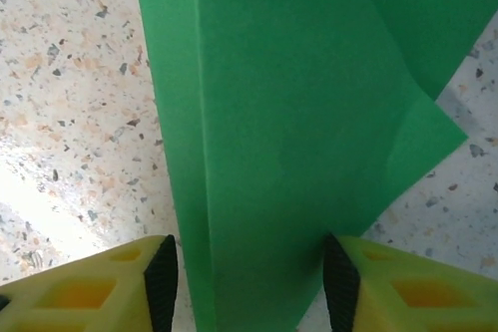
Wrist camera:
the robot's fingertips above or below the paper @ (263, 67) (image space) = below
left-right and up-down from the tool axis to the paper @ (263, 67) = right: 0.3 centimeters; up: 4.3 centimeters
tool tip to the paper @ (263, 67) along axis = 1.4 centimeters
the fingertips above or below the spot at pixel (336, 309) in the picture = above
